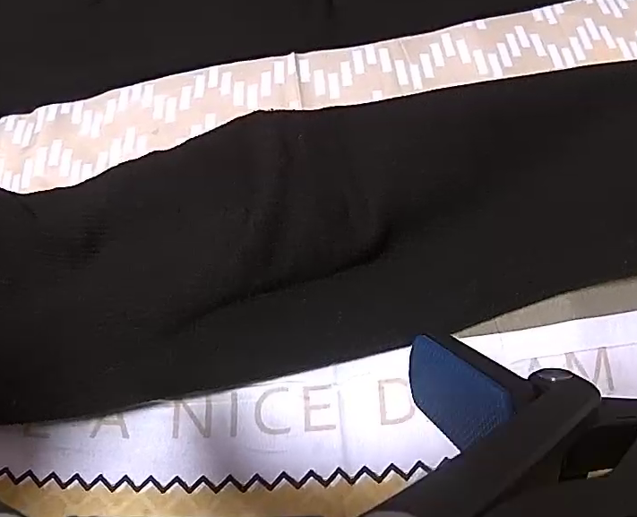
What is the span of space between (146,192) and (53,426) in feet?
0.35

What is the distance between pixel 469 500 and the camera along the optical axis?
6.9 cm

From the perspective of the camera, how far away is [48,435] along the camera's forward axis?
24.2 centimetres

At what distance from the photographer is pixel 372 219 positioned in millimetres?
252

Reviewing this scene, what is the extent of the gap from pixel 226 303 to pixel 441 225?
0.09 metres

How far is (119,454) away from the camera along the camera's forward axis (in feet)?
0.78

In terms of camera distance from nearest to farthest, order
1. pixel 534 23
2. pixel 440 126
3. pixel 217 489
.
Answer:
pixel 217 489 < pixel 440 126 < pixel 534 23

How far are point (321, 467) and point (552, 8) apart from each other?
257 millimetres

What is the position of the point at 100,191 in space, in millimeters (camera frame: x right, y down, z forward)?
(-97, -30, 289)

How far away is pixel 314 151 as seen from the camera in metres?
0.26

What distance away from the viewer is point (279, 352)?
25.0 cm

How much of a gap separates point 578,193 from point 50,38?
289 mm

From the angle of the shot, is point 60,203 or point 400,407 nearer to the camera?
point 400,407

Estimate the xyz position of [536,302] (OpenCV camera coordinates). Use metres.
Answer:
(0.087, 0.019, 0.258)

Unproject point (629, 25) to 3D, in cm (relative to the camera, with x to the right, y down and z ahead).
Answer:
(17.3, -11.7, 31.9)

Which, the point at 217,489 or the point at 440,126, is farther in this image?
the point at 440,126

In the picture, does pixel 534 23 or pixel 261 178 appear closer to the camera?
pixel 261 178

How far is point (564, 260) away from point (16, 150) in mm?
268

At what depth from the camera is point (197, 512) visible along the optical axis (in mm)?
226

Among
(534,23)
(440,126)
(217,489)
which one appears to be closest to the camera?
(217,489)

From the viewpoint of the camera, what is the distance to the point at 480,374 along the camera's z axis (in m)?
0.11

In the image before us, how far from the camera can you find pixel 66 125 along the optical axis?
1.063 feet

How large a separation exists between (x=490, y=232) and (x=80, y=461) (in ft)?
0.59
